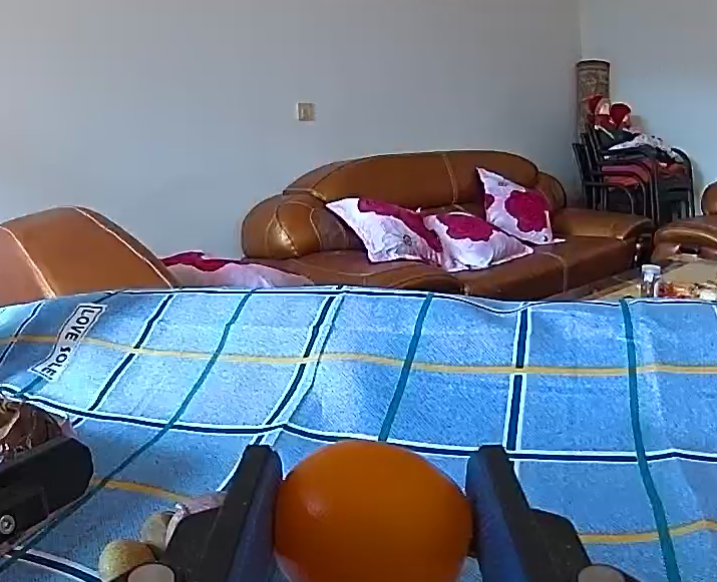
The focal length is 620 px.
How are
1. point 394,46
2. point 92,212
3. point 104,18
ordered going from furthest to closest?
point 394,46
point 104,18
point 92,212

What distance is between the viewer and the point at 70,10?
2131mm

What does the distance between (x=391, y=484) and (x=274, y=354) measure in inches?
14.44

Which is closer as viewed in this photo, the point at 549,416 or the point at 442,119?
the point at 549,416

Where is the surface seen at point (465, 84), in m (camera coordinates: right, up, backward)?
(0.644, 1.249, -3.536)

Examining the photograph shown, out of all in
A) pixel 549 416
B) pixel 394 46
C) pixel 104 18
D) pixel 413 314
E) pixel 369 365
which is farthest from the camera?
pixel 394 46

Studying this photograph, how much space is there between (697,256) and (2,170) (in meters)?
3.268

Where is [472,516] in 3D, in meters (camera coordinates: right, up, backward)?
(0.021, -0.041, -0.106)

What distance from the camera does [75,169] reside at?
2266 mm

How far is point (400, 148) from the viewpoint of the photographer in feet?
10.795

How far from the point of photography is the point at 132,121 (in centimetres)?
238.4

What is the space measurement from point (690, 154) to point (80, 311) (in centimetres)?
422.3

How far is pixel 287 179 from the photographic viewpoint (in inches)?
113.84

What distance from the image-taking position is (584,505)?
0.941ft

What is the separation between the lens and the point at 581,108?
162.92 inches

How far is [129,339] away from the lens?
19.99 inches

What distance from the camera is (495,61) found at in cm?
368.0

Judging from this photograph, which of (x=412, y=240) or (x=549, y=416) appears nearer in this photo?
(x=549, y=416)

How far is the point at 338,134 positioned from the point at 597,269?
4.789ft

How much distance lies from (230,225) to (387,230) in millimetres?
757

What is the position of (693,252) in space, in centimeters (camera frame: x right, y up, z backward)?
(178.2, 21.0, -293.4)

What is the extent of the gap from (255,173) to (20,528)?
9.023 feet

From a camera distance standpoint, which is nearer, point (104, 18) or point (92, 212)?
point (92, 212)
